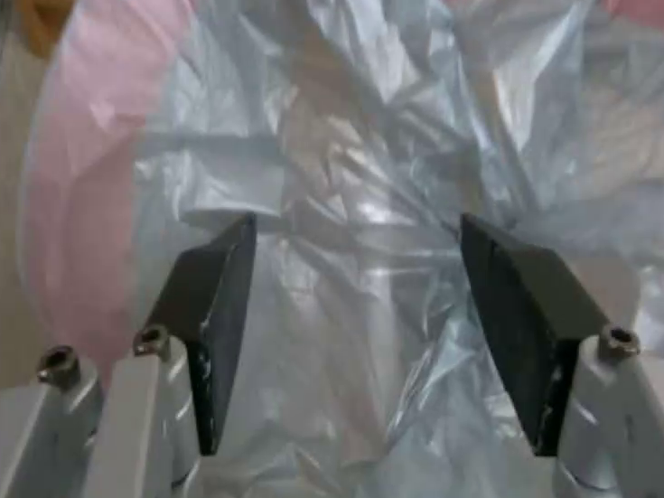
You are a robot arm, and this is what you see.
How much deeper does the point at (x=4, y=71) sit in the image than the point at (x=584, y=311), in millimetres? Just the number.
329
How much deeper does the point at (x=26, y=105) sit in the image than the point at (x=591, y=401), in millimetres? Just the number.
336
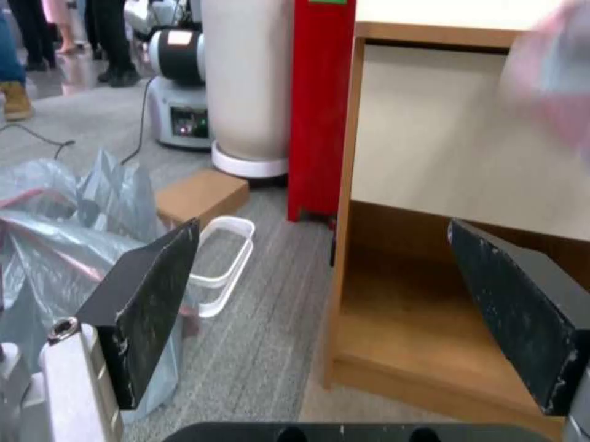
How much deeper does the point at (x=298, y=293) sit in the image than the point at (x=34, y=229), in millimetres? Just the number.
273
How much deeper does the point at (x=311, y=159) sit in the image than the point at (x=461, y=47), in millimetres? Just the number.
563
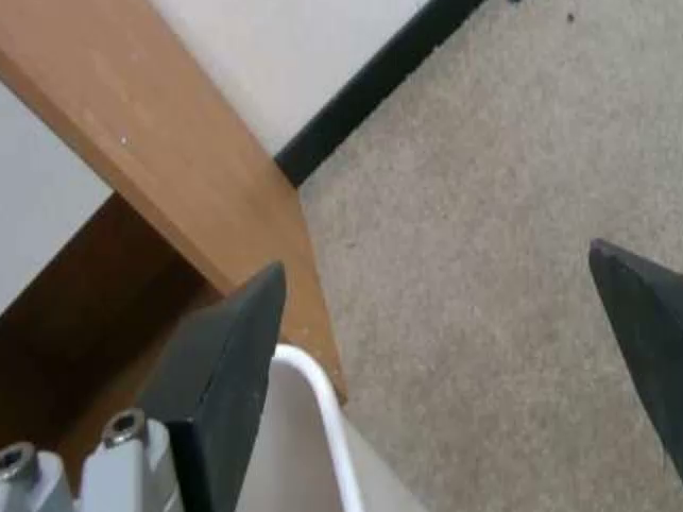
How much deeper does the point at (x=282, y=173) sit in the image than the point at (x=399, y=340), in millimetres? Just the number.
222
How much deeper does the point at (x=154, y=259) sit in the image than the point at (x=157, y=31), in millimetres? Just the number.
179
